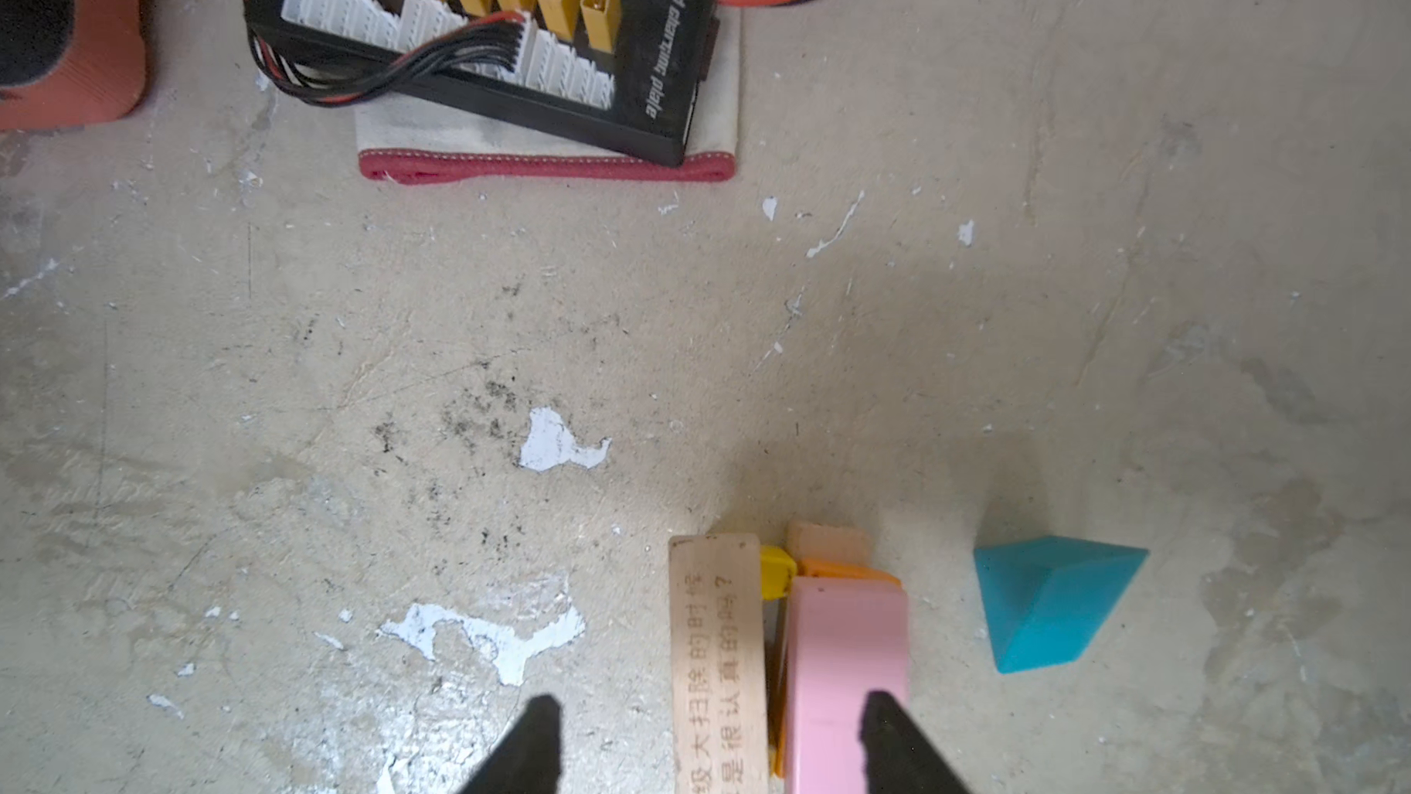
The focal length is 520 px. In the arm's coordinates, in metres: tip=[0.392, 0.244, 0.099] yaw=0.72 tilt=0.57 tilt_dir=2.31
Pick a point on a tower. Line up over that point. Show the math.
Tower: at (843, 650)
Spot straight below the gripper: (703, 653)
Offset right in the image ≈ 0.036 m
Offset up in the image ≈ 0.000 m
Image right, in the arm's axes = (cos(yaw), sin(yaw)) = (cos(0.72), sin(0.72)) = (0.752, 0.659)
Image up, in the arm's axes = (-sin(yaw), cos(yaw)) = (-0.659, 0.752)
Move = offset right * image right + offset up * image up = 0.036 * (0.752, 0.659) + 0.000 * (-0.659, 0.752) = (0.027, 0.024) m
Goal = tip + move = (0.392, 0.244) + (0.027, 0.024) = (0.419, 0.268) m
Distance to move = sqrt(0.027^2 + 0.024^2) = 0.036 m
Lined up before the move (within 0.02 m)? 0.036 >= 0.02, so no
